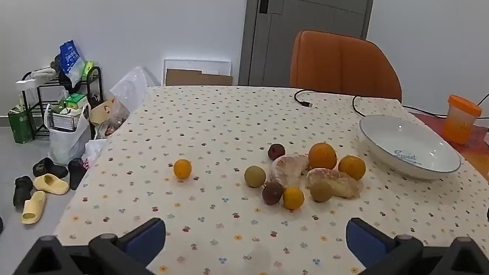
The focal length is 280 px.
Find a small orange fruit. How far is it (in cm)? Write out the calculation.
Location: (322, 155)
Endpoints: (322, 167), (323, 142)
Apparent size = sqrt((323 - 322)^2 + (167 - 142)^2) = 25 px
True size: about 3.5 cm
Depth = focal length * true size / apparent size = 280 * 3.5 / 25 = 39.2 cm
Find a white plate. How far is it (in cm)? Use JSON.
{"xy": [404, 145], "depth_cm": 49.1}
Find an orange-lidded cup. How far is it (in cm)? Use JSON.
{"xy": [462, 114], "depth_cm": 54.8}
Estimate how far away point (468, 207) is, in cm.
34.7
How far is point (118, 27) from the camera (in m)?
1.56
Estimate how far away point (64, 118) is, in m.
1.38
